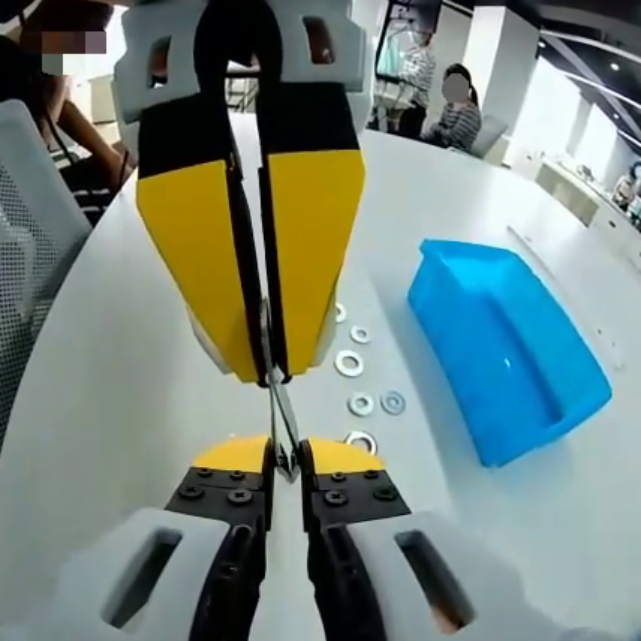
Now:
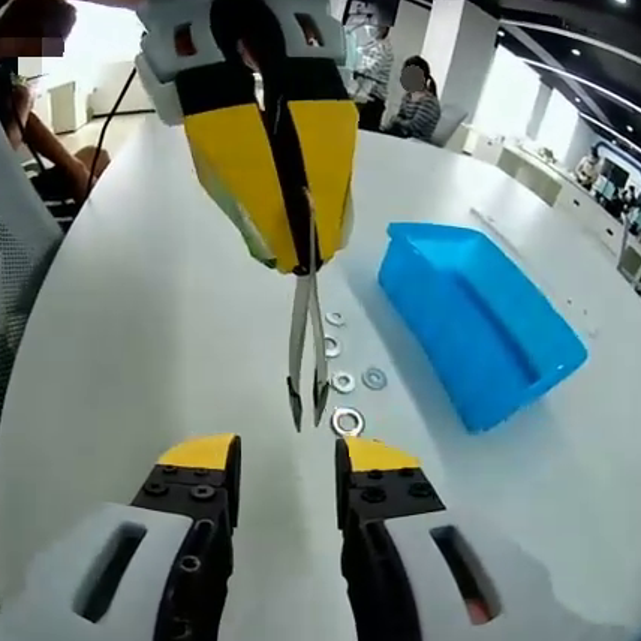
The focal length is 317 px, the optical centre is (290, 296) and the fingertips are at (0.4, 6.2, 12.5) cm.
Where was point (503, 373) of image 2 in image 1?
[525, 407]
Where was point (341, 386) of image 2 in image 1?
[358, 408]
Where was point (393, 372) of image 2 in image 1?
[413, 397]
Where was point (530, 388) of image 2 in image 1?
[554, 426]
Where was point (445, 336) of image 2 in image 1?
[470, 362]
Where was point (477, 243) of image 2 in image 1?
[510, 264]
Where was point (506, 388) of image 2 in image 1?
[527, 423]
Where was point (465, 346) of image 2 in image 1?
[489, 377]
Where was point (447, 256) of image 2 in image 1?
[478, 278]
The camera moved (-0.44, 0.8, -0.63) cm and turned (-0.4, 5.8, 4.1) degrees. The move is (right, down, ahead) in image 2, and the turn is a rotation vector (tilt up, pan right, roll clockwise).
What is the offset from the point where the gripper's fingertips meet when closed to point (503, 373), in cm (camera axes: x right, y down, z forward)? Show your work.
Same point in image 1: (525, 407)
Lens distortion: too large to triangulate
Depth ≈ 14.0 cm
Right of the camera ≈ 11.6 cm
Down from the camera ≈ 4.2 cm
From the fingertips = (right, down, depth) - fingertips = (11.6, 4.2, 14.0) - (0.4, 6.2, 12.5) = (11.2, -2.0, 1.5) cm
Is that point where the fingertips would close? no
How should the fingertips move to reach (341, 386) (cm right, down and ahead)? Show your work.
Same point in image 1: (358, 408)
Lens distortion: too large to triangulate
Depth ≈ 17.9 cm
Right of the camera ≈ 3.0 cm
Down from the camera ≈ 5.3 cm
From the fingertips = (right, down, depth) - fingertips = (3.0, 5.3, 17.9) - (0.4, 6.2, 12.5) = (2.6, -0.9, 5.4) cm
Is that point where the fingertips would close? no
